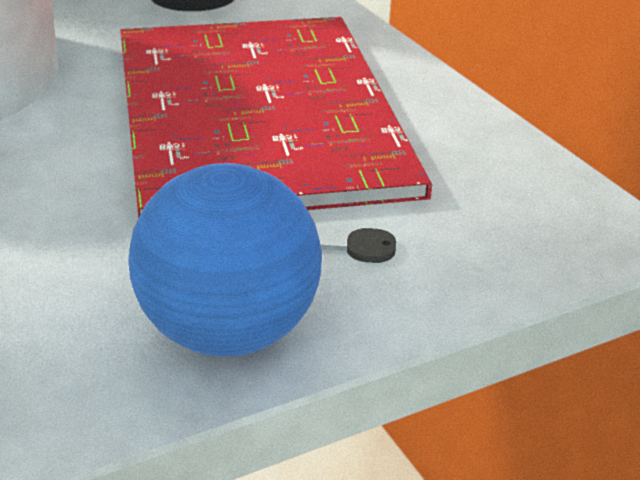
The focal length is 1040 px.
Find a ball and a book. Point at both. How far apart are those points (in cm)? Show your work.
Ball: at (225, 259), depth ≈ 35.8 cm
Book: at (266, 110), depth ≈ 55.2 cm
Offset across the image ≈ 7.6 cm
Depth offset = 55.2 - 35.8 = 19.4 cm
Total distance = √(offset across the image² + depth offset²) = √(7.6² + 19.4²) = 20.8 cm
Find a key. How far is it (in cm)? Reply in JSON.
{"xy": [364, 245], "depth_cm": 46.1}
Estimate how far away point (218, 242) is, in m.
0.358
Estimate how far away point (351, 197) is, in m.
0.493
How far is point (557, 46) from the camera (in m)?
1.021
